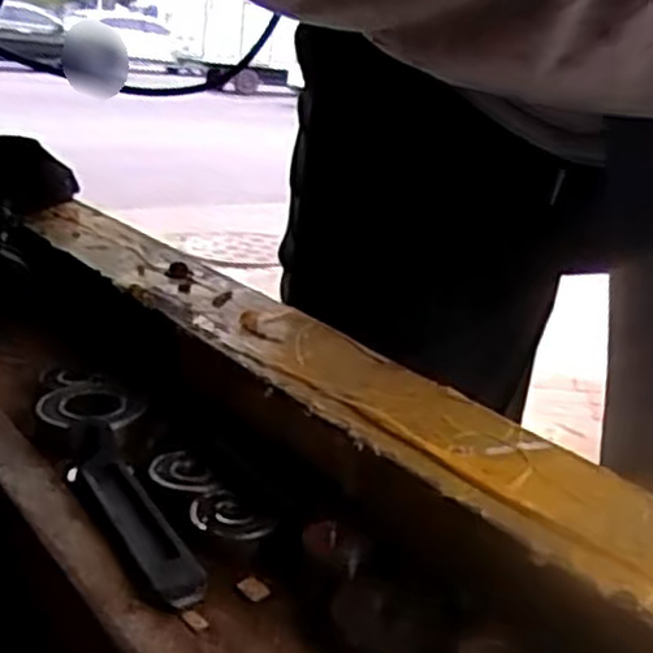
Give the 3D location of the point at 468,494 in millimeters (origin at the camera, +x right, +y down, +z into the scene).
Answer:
(39, 46, 239)

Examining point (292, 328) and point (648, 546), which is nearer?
point (648, 546)

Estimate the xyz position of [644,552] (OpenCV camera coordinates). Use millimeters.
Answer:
(80, 57, 219)

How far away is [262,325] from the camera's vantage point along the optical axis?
14.13 inches

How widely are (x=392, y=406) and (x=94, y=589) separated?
0.348 ft

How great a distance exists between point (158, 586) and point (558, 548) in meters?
0.113

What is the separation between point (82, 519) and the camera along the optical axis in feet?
0.940

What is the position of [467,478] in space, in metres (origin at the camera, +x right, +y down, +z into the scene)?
(0.040, 0.043, 0.248)

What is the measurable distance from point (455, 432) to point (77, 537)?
121 millimetres

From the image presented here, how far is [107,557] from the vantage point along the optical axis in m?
0.267

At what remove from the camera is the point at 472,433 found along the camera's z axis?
27.6 cm

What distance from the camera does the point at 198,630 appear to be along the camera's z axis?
241mm

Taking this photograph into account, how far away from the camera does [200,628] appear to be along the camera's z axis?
0.794ft

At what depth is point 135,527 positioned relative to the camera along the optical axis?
27.8cm

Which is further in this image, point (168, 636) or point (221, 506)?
point (221, 506)

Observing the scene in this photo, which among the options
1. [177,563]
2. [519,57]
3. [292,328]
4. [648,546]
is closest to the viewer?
[648,546]

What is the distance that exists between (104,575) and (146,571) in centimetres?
1.2

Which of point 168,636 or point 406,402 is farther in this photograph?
point 406,402

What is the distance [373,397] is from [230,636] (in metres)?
0.092

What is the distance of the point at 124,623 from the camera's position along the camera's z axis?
0.791ft

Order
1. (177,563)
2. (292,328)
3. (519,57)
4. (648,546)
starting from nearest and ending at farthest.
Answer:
(648,546), (177,563), (519,57), (292,328)

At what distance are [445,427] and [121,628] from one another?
11.2 centimetres

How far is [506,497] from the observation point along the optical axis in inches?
9.43
